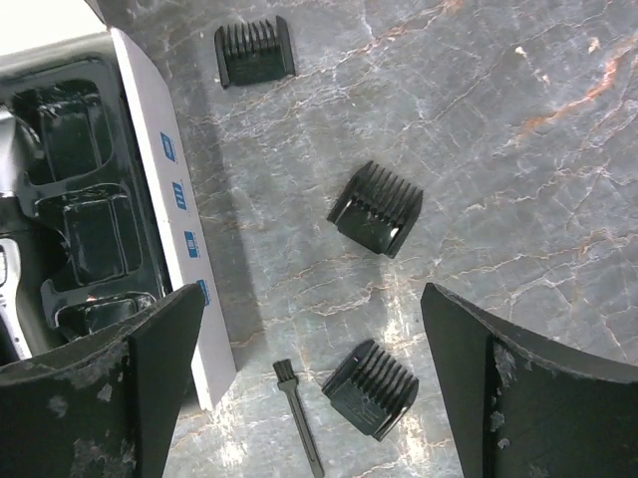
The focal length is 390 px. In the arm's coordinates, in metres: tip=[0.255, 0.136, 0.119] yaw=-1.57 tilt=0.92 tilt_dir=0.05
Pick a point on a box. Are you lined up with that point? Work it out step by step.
Box: at (43, 32)
Where the gripper would land, going straight down: (323, 279)
Offset right in the image ~ -0.143 m
Offset up in the image ~ 0.131 m
Image right, in the arm's axes = (cos(yaw), sin(yaw)) = (cos(-1.57), sin(-1.57)) = (0.001, -1.000)
Image up, in the arm's axes = (-sin(yaw), cos(yaw)) = (1.000, 0.001)
Move = offset right * image right + offset up * image up = -0.143 * (0.001, -1.000) + 0.131 * (1.000, 0.001) = (0.131, 0.143) m
Goal = tip + move = (0.255, 0.136) + (0.131, 0.143) = (0.386, 0.279) m
Distance to move = sqrt(0.131**2 + 0.143**2) = 0.194 m
Lined up (within 0.02 m)? 0.194 >= 0.02, so no
